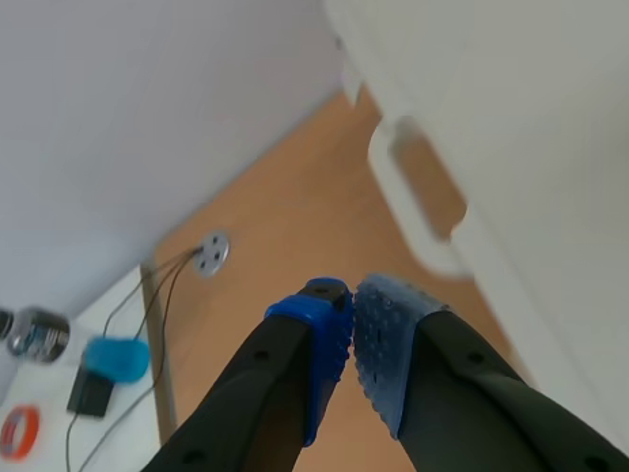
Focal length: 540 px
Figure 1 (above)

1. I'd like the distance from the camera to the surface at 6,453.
Around 86.9 cm.
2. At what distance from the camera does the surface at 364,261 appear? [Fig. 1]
Maybe 62.5 cm.
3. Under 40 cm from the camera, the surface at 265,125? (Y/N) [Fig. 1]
N
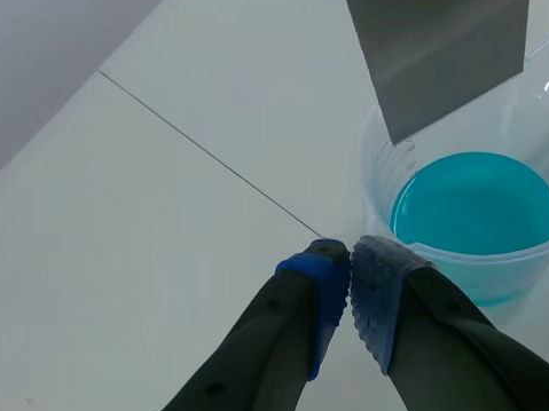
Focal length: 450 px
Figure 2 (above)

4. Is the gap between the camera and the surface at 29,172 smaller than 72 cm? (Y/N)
Y
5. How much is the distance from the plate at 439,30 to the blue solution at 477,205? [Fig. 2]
roughly 10.3 cm
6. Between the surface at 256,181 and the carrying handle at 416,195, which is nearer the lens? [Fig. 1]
The carrying handle at 416,195, I think.
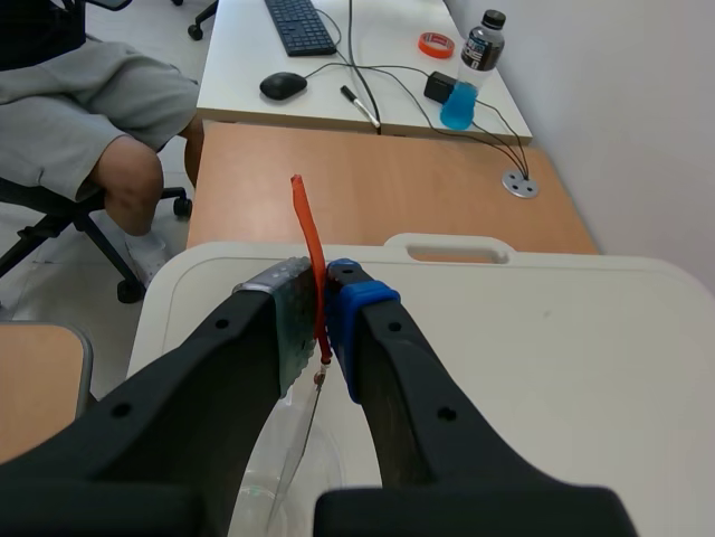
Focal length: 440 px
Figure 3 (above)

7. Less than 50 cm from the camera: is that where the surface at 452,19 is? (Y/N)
N
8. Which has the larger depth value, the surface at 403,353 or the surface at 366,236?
The surface at 366,236 is more distant.
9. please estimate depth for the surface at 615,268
It's 43.7 cm away.
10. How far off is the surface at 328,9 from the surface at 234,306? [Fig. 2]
Straight line: 23.3 cm.
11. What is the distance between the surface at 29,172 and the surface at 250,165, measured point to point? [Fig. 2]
Roughly 21.0 cm.
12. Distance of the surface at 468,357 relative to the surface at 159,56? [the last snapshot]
It comes to 224.4 cm.
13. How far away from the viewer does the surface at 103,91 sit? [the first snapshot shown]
Estimated at 67.8 cm.
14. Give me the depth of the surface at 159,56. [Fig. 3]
About 203.4 cm from the camera.
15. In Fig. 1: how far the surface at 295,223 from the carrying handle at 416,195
approx 37.0 cm
